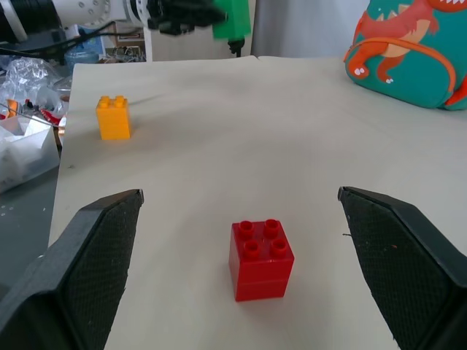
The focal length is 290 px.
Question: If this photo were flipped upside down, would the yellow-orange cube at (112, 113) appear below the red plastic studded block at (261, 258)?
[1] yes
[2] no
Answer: 1

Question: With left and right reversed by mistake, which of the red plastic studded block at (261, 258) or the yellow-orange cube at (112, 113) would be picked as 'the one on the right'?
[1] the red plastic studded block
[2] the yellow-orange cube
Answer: 2

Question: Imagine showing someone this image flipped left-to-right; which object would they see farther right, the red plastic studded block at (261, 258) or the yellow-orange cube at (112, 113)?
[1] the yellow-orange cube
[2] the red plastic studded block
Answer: 1

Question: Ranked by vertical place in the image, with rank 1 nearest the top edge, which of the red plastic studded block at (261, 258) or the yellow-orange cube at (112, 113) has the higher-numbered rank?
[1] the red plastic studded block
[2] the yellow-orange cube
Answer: 1

